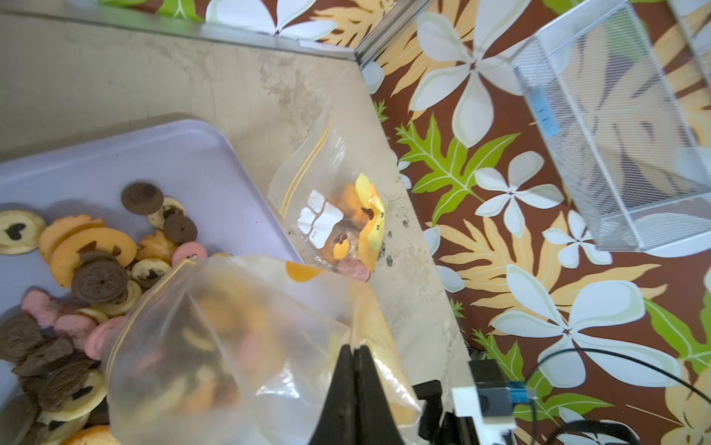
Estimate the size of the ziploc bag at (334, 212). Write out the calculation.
True span ≈ 18.7 cm
Endpoints: (297, 148), (369, 271)
Apparent span = √((369 - 297)² + (271 - 148)²) = 143 px
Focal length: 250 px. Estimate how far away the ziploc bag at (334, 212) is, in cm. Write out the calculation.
Distance = focal length × true span / apparent span = 250 × 18.7 / 143 = 32.7 cm
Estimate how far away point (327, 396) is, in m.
0.070
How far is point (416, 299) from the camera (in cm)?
48.6
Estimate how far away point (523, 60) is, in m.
0.310
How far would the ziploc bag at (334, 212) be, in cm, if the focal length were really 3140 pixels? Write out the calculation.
Distance = focal length × true span / apparent span = 3140 × 18.7 / 143 = 410.6 cm
